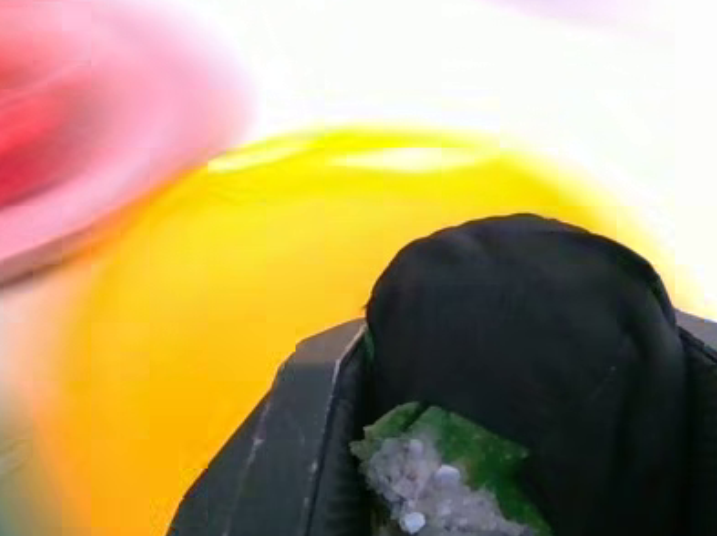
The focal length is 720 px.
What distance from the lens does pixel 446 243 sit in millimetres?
88

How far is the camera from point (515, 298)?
0.257 feet

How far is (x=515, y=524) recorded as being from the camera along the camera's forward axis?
69 mm

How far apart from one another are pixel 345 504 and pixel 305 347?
2.0 centimetres

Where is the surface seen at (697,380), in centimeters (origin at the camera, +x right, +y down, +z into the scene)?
(3.7, 1.2, 7.4)

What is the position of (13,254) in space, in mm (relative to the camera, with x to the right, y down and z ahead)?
(-116, -4, 255)

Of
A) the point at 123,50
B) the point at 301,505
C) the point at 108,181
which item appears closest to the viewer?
the point at 301,505

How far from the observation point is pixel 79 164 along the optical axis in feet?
0.939

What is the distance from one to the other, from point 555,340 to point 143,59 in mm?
303

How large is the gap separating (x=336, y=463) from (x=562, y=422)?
23mm

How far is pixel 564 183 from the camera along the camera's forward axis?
27.1 cm

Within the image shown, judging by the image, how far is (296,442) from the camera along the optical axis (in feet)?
0.221

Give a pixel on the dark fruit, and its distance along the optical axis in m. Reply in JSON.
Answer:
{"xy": [524, 350], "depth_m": 0.075}

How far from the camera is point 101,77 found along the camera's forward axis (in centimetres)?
32.7

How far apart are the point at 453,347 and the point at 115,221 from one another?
21.2 centimetres

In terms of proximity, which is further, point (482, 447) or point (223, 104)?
point (223, 104)

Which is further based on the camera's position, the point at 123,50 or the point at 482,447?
the point at 123,50

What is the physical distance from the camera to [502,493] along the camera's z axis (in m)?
0.070
